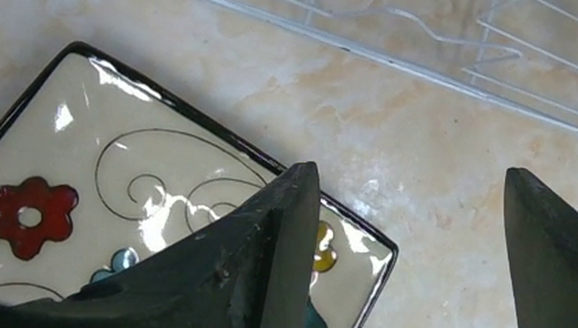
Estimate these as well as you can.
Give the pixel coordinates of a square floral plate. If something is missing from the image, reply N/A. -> (90, 175)
